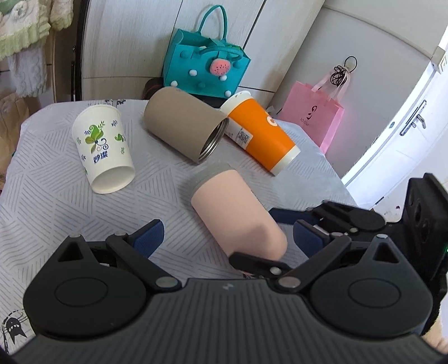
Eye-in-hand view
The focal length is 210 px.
Direction in the image for moving the teal bag at (199, 65) to the orange cup at (251, 128)? Answer up or down.
Answer: down
The pink bag at (308, 107) is fixed in place; which horizontal direction should the white leaf-printed paper cup at (97, 130) be shifted to reach it?
Answer: right
If the white leaf-printed paper cup at (97, 130) were picked up and set down at the orange cup at (251, 128), which way would it have moved across the image: left or right?
Answer: right
